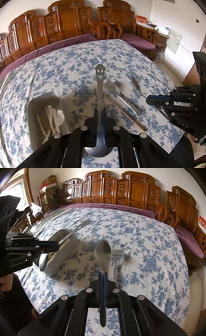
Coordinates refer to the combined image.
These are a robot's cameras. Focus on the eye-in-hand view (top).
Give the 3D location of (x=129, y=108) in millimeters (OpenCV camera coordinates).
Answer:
(86, 79, 266)

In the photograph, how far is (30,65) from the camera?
42.5cm

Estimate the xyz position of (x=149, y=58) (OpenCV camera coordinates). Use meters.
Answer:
(0.689, -0.387, 1.100)

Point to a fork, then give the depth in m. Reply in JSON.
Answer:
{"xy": [122, 99], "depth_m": 0.287}

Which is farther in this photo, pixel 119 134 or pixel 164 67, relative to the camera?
pixel 164 67

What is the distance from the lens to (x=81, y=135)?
65 mm

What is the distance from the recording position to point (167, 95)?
139 mm

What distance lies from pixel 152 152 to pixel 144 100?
269 mm

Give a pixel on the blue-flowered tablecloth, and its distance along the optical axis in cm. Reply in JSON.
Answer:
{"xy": [72, 61], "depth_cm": 42.9}

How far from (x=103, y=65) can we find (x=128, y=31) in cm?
130.0

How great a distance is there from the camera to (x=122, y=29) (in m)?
0.716

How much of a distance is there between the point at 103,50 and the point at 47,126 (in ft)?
1.619

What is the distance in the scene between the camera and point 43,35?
0.833m

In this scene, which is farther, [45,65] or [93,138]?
[45,65]

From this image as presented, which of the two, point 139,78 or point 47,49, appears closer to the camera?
point 139,78

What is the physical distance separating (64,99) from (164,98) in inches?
11.50

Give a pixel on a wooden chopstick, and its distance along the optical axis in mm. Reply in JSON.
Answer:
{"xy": [128, 116], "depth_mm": 245}

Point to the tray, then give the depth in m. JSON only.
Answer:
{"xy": [36, 102], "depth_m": 0.215}

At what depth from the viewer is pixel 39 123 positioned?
0.199 metres

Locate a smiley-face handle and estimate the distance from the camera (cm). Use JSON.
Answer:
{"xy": [100, 84], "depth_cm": 15.1}

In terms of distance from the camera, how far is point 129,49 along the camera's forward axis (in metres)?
0.558

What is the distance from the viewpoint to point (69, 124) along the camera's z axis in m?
0.219
